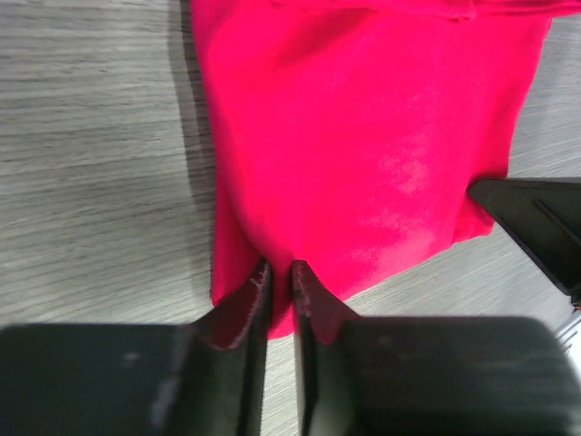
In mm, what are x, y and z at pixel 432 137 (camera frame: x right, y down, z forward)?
(74, -43, 186)

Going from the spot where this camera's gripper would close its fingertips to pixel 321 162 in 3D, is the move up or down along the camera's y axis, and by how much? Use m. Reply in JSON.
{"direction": "up", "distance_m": 0.043}

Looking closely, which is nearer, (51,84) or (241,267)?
(51,84)

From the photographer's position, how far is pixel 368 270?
18.8cm

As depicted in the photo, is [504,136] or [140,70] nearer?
[140,70]

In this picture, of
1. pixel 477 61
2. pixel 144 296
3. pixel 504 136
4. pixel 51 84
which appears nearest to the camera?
pixel 51 84

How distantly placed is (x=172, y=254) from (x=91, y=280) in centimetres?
3.0

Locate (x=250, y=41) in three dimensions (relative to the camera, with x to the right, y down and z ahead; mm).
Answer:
(-14, -61, 122)

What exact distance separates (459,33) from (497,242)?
8.07 inches

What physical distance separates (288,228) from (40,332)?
0.121m

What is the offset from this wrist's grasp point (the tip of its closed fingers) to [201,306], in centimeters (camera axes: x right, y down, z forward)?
(-3.7, 2.1, 1.2)

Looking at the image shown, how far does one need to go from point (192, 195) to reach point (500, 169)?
19.7 centimetres

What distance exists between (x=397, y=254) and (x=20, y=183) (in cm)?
17.2

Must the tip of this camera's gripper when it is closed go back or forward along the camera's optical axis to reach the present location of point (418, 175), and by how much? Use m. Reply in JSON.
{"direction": "forward", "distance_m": 0.041}

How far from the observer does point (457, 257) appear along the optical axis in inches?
11.05

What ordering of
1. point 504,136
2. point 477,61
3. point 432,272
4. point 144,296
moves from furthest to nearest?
1. point 432,272
2. point 504,136
3. point 477,61
4. point 144,296

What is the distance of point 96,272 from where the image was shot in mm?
130

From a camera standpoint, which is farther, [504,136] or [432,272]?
[432,272]

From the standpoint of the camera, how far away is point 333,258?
0.172 metres

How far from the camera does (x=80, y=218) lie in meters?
0.120

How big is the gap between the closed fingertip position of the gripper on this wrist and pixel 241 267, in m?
0.019

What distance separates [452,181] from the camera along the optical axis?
208 millimetres

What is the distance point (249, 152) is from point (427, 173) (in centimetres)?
10.8

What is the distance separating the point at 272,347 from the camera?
0.198 m

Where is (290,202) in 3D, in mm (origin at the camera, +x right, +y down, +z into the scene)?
(-1, -7, 150)

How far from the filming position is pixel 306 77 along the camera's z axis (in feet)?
0.442

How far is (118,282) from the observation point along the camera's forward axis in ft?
0.445
